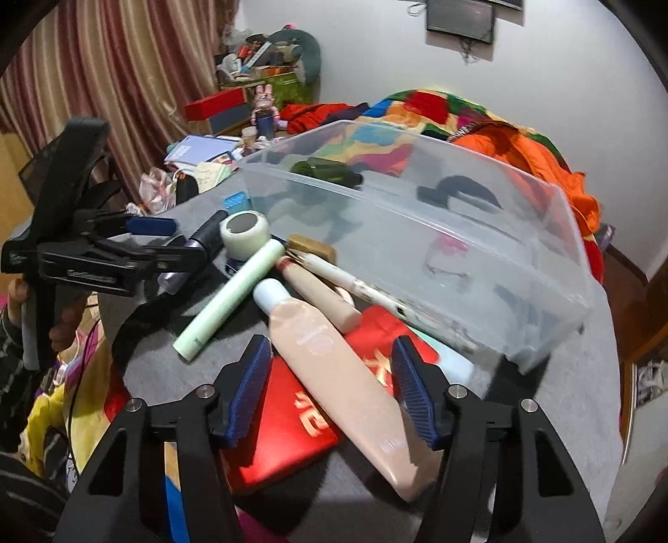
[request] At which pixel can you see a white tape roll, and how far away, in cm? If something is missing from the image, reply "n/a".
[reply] <244, 233>, 17.7 centimetres
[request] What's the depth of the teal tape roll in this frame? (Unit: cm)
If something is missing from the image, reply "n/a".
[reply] n/a
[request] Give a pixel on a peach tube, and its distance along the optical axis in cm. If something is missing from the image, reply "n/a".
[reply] <334, 376>, 10.9 centimetres
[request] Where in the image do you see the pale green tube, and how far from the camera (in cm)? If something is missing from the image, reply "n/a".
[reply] <229, 296>, 15.7 centimetres
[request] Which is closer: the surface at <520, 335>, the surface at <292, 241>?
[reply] The surface at <520, 335>
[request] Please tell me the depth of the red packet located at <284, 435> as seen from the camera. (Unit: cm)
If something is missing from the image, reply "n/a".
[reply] 9.2 centimetres
